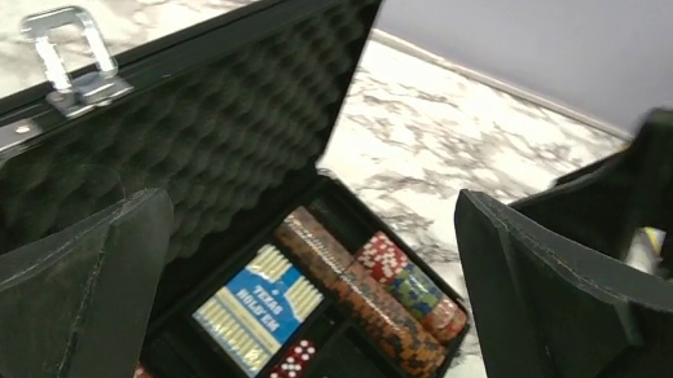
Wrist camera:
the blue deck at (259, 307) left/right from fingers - 53mm left
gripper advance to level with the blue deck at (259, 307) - 74mm
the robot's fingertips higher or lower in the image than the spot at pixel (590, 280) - higher
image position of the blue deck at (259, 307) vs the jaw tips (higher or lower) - lower
